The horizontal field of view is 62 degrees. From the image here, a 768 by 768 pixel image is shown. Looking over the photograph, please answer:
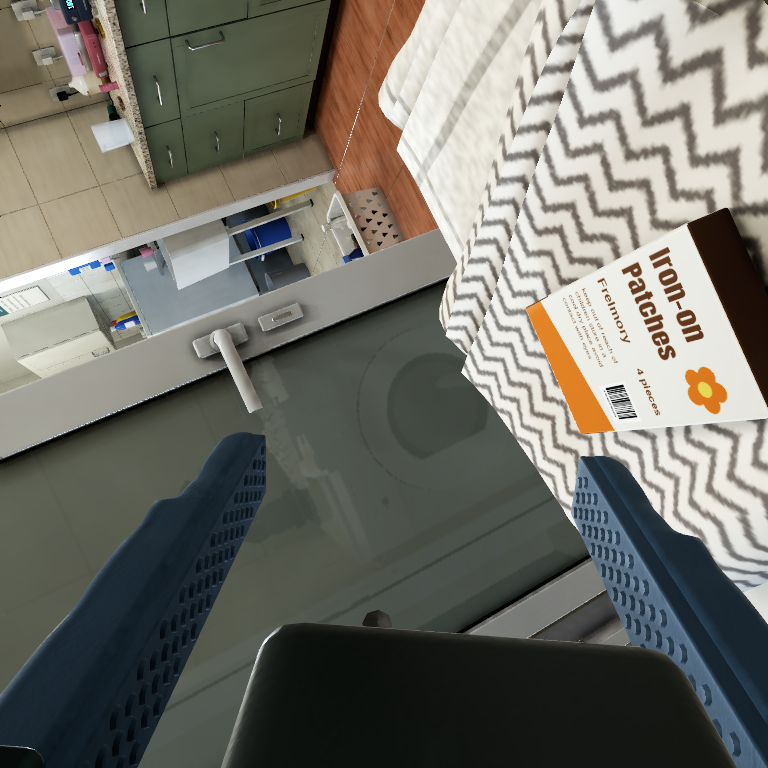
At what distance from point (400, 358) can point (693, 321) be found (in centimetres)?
87.4

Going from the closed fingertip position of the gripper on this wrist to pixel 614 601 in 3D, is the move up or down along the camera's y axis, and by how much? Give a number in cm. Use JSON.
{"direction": "down", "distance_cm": 2.1}

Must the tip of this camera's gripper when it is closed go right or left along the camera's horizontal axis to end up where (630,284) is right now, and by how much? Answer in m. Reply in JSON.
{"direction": "right", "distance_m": 0.079}

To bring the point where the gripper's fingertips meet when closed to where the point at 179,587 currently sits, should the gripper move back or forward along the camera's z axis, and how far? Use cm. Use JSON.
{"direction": "back", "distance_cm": 6.3}

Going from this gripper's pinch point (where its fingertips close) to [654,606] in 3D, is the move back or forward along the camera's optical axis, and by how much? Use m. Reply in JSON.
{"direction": "back", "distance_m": 0.055}

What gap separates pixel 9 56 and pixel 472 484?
8.403 feet

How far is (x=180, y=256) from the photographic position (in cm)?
349.1

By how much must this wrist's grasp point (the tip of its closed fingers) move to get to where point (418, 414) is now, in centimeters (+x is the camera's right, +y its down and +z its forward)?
(4.8, 2.8, 91.0)

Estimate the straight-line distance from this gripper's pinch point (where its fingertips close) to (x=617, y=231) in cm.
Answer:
14.2

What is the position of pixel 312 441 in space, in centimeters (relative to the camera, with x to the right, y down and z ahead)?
(-11.4, 9.2, 102.6)

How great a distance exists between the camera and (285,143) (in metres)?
3.110

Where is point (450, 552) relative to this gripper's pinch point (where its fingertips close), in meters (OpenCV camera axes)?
(0.101, 0.255, 0.899)

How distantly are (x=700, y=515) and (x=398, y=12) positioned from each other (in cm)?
220.3

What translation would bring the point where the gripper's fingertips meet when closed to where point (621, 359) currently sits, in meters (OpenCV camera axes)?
(0.083, -0.033, 0.084)

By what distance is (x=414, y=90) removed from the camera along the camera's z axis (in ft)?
1.314

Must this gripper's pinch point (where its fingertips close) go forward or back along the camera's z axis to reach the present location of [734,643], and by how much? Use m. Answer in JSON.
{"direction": "back", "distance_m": 0.071}

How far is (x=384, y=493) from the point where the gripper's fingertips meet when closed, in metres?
0.894

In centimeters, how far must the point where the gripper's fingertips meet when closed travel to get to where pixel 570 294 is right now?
13.3

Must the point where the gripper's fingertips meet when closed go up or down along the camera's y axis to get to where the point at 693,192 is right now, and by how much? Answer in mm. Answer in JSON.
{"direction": "up", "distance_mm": 86}

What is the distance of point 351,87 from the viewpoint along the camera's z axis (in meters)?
2.617
